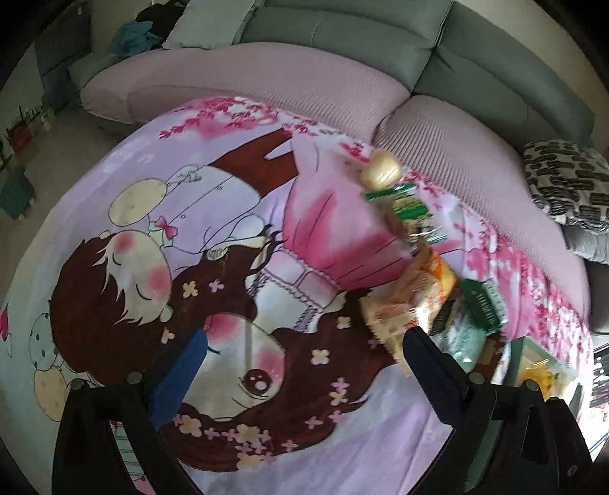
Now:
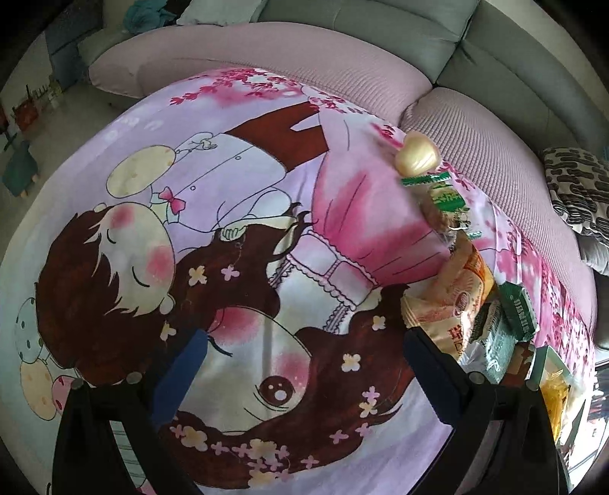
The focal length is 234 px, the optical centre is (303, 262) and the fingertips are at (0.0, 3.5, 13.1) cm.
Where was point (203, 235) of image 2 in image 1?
[193, 256]
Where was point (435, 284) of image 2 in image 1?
[395, 285]
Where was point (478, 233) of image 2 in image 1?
[443, 236]
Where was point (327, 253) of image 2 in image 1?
[296, 265]
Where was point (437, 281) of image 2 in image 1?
[397, 283]
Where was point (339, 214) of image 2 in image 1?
[306, 231]
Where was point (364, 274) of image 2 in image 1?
[329, 282]
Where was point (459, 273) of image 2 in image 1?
[415, 274]
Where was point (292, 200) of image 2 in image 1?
[265, 222]
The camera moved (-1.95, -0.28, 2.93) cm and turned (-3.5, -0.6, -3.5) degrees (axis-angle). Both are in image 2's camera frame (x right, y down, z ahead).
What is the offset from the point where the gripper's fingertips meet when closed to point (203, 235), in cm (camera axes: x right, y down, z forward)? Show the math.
In image 1: (193, 256)
Lens distortion: small
Without the rotation = (193, 256) rotated by (3.5, 0.6, 3.5) degrees = (197, 235)
Parallax in x = 197 − 203 = -6 px, too small to triangulate
Depth by eye ≈ 14.5 cm
Right of the camera ≈ -6.6 cm
Down from the camera ≈ -1.8 cm
From the fingertips = (right, down, depth) − fingertips = (-6.6, -1.8, 14.5) − (0.0, 3.5, 13.1) = (-6.6, -5.3, 1.4) cm
Between the fingers? no
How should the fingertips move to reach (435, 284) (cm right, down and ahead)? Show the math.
In image 1: (395, 285)
Lens distortion: too large to triangulate
Depth by eye ≈ 14.1 cm
Right of the camera ≈ 9.0 cm
Down from the camera ≈ 1.5 cm
From the fingertips = (right, down, depth) − fingertips = (9.0, 1.5, 14.1) − (0.0, 3.5, 13.1) = (9.0, -2.0, 1.0) cm
Between the fingers? no
